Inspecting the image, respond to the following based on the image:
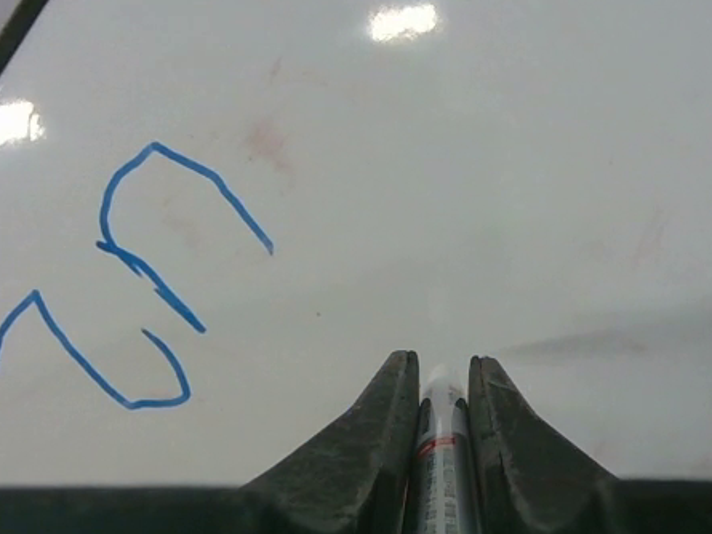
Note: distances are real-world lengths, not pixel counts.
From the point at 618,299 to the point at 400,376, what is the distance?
0.100m

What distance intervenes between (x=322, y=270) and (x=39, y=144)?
0.287 ft

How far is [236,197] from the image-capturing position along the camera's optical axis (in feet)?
0.678

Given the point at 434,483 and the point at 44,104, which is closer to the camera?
the point at 434,483

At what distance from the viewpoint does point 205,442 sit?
0.219 metres

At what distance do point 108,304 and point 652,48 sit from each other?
173mm

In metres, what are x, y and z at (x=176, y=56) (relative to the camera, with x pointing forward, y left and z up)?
(0.203, 0.049, 0.058)

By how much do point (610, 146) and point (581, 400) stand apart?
0.250ft

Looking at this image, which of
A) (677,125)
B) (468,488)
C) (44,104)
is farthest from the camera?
(44,104)

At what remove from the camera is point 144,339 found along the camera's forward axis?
21.6cm

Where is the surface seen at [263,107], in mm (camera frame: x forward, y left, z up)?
(202, 25, 45)

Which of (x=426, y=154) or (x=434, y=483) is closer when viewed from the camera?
(x=434, y=483)

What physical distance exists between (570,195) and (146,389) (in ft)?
0.455

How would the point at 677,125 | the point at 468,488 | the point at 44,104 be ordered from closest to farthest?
the point at 468,488
the point at 677,125
the point at 44,104

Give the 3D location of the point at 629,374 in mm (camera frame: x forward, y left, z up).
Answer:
(200, -83, -33)

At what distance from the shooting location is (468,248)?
200mm

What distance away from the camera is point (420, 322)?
0.205 meters

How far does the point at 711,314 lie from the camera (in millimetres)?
194

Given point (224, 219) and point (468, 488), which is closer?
point (468, 488)

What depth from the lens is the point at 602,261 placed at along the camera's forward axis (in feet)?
0.642

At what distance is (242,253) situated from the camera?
0.209 metres

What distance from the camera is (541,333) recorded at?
20.1cm

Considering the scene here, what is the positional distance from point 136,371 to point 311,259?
0.063 metres
